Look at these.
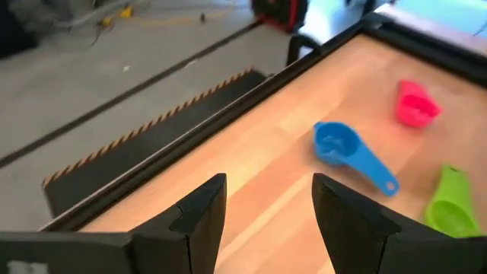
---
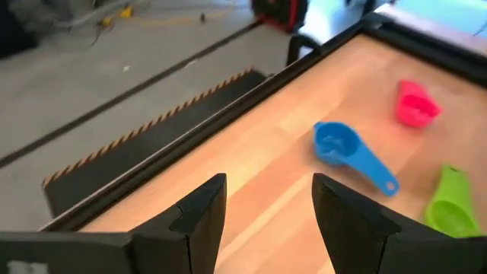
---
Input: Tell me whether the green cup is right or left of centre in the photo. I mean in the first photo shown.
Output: right
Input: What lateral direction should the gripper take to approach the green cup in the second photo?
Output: right
